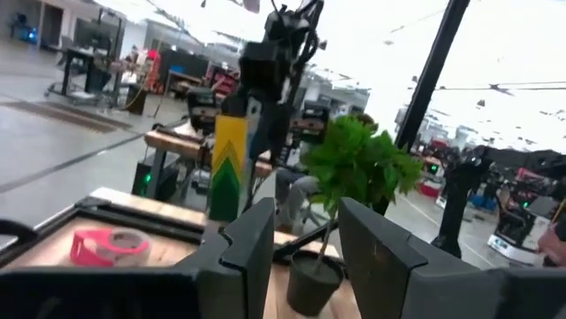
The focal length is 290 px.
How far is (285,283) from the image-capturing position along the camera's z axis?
707 mm

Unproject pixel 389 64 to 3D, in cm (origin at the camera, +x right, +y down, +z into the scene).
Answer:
(177.3, -164.9, 482.9)

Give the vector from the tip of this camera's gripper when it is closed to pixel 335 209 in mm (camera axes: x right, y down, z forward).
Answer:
(82, 67, 409)

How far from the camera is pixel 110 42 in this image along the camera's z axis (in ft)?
16.67

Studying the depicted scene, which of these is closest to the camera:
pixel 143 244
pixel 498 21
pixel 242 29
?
pixel 143 244

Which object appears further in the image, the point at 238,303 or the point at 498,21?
the point at 498,21

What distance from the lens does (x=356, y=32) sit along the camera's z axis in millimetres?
4799

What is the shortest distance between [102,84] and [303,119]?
6.13 metres

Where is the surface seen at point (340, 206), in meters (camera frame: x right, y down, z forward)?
(0.019, 0.016, 0.100)

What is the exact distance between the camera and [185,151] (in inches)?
68.70

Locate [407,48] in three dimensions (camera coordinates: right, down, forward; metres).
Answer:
(2.025, -1.874, 4.706)

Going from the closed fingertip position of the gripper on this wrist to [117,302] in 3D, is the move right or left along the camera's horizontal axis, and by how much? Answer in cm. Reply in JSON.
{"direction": "left", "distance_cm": 3.1}

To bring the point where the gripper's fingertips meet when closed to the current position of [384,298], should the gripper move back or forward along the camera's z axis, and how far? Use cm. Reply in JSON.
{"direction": "back", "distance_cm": 4.1}

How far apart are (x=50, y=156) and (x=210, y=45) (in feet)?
10.63

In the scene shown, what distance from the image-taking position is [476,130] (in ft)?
16.13

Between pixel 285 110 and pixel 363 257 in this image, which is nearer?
pixel 363 257

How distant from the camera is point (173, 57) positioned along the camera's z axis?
5280mm

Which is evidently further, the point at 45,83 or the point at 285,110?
the point at 45,83

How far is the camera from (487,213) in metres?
5.71

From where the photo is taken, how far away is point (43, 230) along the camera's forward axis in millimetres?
595

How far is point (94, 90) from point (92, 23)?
1.16 m

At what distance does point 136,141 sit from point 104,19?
2542 millimetres

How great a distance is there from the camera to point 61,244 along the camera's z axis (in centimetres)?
59.3

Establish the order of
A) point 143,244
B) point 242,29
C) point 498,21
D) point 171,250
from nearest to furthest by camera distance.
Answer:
point 143,244, point 171,250, point 498,21, point 242,29

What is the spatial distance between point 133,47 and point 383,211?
5.80 m

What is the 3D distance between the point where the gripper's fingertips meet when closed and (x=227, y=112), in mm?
281

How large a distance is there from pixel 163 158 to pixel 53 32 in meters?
5.42
